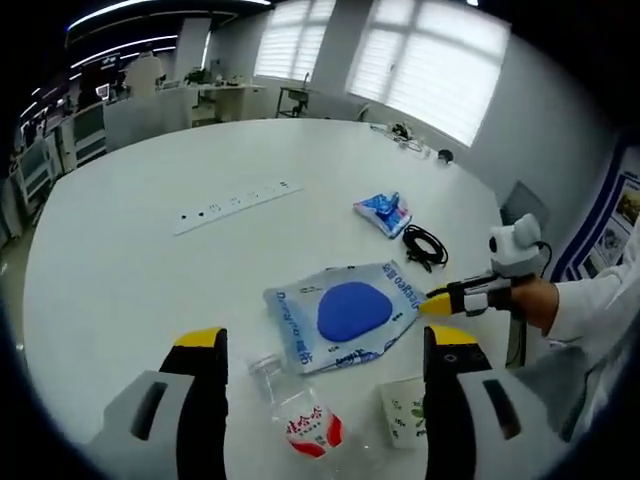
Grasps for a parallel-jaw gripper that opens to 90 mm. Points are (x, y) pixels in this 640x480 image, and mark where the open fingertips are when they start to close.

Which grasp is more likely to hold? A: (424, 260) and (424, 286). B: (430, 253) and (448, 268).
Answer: B

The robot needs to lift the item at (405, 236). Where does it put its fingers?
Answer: [[427, 245], [452, 270]]

